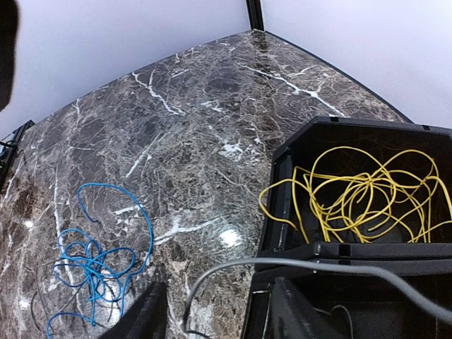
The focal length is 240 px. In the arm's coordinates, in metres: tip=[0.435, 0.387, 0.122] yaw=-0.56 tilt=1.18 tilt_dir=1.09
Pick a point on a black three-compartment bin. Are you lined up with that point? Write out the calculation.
Black three-compartment bin: at (382, 313)
Spot straight below the gripper: (243, 318)
Gap right in the picture: about 0.114 m
Gap up in the picture: about -0.016 m (as if seen from straight overhead; perspective puts the point's pixel above the landing spot)
Picture right, in the arm's axes = (cos(yaw), sin(yaw)) = (cos(-0.56), sin(-0.56)) = (0.847, -0.531)
Picture up, in the arm's axes = (-sin(yaw), cos(yaw)) = (0.531, 0.847)
Move = gap right * picture right + gap up * picture up = 0.114 * (0.847, -0.531) + (-0.016) * (0.531, 0.847) = (0.088, -0.074) m
New position = tip + move = (0.435, 0.387) + (0.088, -0.074) = (0.523, 0.313) m
Distance to move = sqrt(0.088^2 + (-0.074)^2) = 0.115 m
Lined up (within 0.02 m)? 0.115 >= 0.02, so no
